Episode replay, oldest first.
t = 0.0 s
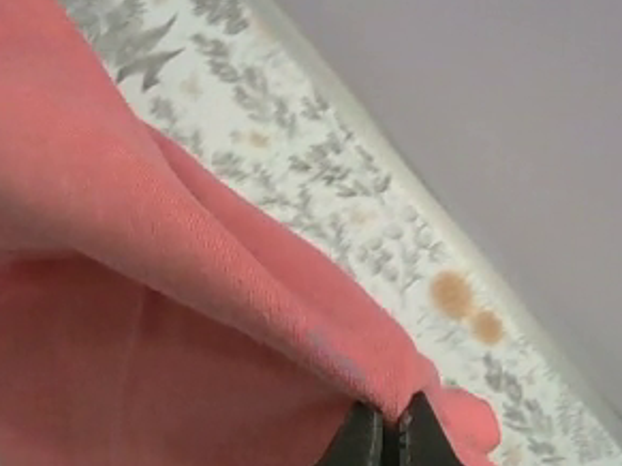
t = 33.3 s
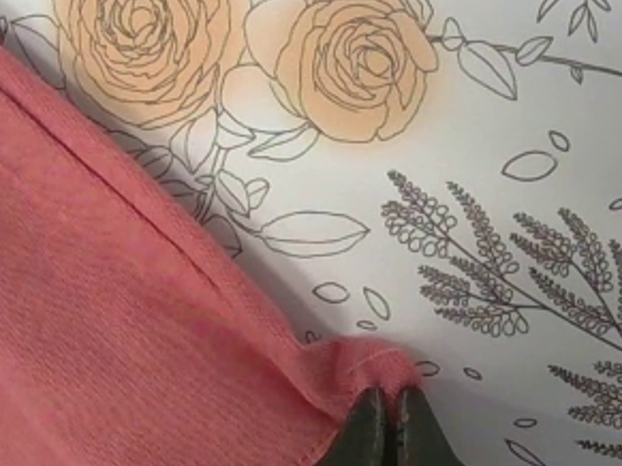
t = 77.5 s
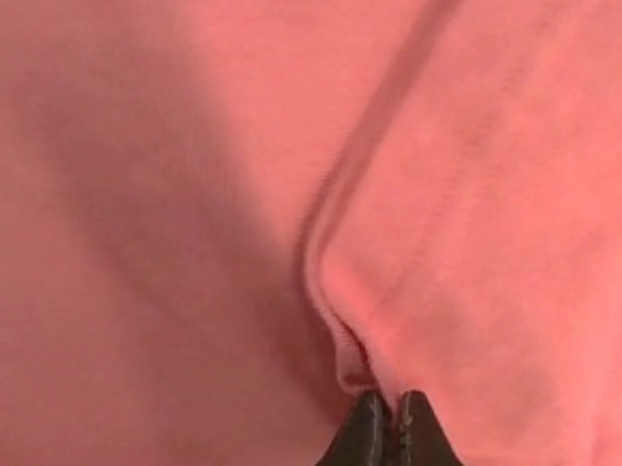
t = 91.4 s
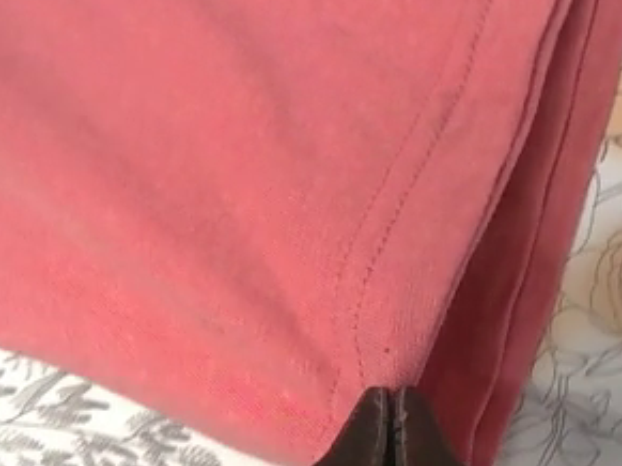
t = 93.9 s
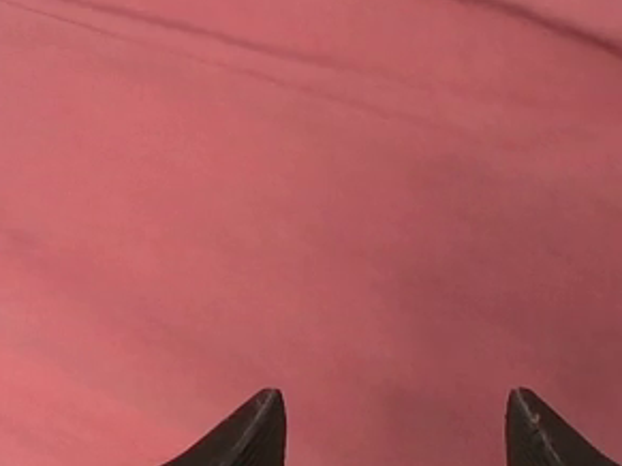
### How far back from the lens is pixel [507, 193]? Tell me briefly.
Depth: 205 mm.

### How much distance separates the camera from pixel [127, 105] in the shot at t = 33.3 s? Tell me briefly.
Approximately 162 mm.

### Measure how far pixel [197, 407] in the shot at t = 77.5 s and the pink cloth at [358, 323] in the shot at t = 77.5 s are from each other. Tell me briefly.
I'd say 32 mm.

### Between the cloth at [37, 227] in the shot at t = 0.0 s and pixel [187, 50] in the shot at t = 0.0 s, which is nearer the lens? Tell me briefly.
The nearer one is the cloth at [37, 227] in the shot at t = 0.0 s.

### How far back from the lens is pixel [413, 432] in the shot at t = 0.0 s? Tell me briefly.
The depth is 116 mm.

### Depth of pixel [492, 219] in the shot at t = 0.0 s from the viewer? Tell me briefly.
That's 684 mm.

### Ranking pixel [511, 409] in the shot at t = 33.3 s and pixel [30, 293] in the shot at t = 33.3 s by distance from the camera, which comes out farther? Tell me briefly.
Pixel [30, 293] in the shot at t = 33.3 s is more distant.

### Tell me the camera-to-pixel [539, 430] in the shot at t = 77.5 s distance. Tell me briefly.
Estimated at 170 mm.

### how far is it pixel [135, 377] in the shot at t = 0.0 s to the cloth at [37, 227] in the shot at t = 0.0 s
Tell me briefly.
I get 42 mm.

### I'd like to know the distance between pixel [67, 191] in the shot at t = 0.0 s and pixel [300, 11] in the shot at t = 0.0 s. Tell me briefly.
approx 569 mm

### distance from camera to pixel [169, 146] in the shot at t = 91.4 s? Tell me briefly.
Close to 214 mm.

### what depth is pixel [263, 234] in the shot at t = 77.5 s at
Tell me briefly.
146 mm.

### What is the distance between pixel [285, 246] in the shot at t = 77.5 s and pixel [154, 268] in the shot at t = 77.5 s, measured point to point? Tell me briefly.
Approximately 22 mm.

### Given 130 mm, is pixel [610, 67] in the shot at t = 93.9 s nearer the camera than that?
no

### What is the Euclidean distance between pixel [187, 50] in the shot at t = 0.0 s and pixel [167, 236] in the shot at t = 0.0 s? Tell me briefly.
They're about 517 mm apart.

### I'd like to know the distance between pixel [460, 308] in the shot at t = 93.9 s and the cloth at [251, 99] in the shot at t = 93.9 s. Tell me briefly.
Around 76 mm, point to point.

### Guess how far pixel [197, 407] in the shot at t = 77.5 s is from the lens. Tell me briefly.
Approximately 150 mm.

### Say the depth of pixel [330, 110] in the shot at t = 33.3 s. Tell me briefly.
Pixel [330, 110] in the shot at t = 33.3 s sits about 147 mm away.

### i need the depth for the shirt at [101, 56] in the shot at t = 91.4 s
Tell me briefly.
225 mm, roughly.

